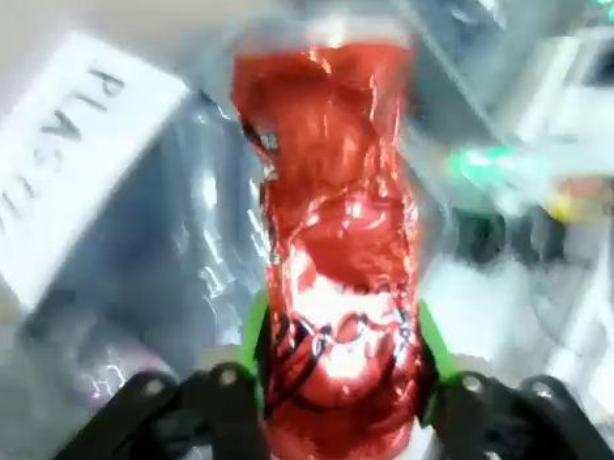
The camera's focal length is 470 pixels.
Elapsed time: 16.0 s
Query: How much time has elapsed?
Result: The elapsed time is 16.0 s.
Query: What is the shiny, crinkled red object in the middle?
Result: It looks like a crumpled, foil-like wrapper or packet.
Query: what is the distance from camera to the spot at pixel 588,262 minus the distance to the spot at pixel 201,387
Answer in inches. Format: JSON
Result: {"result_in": 28.3}
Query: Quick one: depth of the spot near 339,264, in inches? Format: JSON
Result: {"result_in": 4.8}
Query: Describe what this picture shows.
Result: A gripper with black and green fingers holds a shiny red crumpled item above blurry clutter, with a white label with black lettering at the left.
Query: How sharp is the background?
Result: Quite blurry.
